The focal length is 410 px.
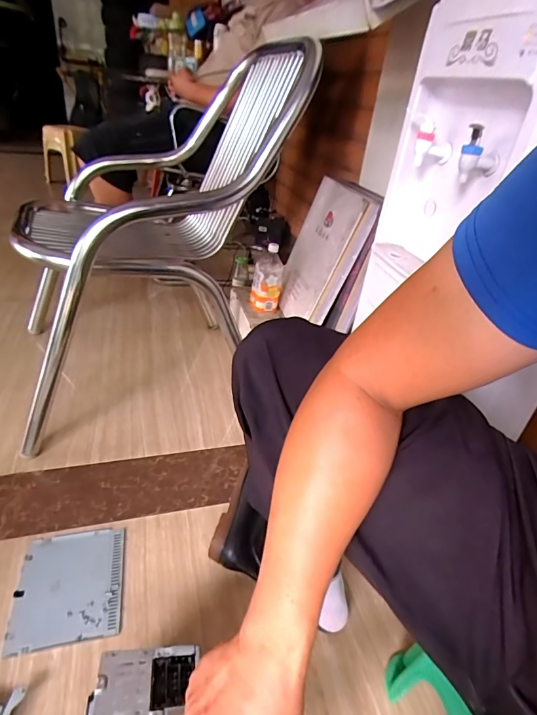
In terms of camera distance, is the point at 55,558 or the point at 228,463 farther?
the point at 228,463

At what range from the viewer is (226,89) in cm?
106.8

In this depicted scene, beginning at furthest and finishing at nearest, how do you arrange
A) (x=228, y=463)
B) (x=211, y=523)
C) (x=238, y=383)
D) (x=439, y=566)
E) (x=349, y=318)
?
(x=349, y=318)
(x=228, y=463)
(x=211, y=523)
(x=238, y=383)
(x=439, y=566)

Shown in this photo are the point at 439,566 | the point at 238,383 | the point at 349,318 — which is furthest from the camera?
the point at 349,318

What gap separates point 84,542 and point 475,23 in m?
0.969

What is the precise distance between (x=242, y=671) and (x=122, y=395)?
0.859 meters

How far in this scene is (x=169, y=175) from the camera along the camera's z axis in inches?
62.84

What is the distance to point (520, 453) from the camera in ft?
1.359

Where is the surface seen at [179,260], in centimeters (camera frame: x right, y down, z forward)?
(-19.0, -20.6, 87.0)

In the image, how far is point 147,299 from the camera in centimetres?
164.8

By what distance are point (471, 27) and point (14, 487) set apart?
3.464 ft

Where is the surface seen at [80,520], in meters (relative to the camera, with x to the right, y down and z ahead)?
(-0.352, 0.305, 0.770)

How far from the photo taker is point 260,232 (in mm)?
2273

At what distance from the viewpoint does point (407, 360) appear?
30.5cm

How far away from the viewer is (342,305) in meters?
1.167

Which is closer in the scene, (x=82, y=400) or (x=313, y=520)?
(x=313, y=520)

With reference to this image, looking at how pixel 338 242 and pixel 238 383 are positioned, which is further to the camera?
pixel 338 242

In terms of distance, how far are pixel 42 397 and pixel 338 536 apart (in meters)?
0.711

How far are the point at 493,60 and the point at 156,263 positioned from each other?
61.3 cm

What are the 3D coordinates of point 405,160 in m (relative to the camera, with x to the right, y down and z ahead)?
(0.231, -0.332, 0.691)

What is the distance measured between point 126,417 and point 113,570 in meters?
0.375

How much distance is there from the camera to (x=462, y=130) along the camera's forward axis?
1.989 feet

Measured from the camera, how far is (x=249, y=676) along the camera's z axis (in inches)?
12.01
